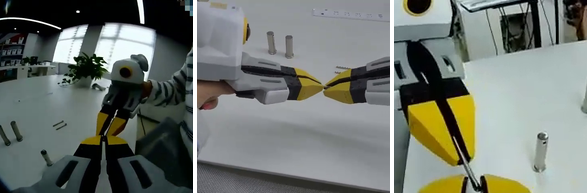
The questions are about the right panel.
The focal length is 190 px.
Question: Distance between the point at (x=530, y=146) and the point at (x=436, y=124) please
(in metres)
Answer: 0.201

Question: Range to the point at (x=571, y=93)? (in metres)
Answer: 0.386

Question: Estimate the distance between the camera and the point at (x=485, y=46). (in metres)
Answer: 2.083

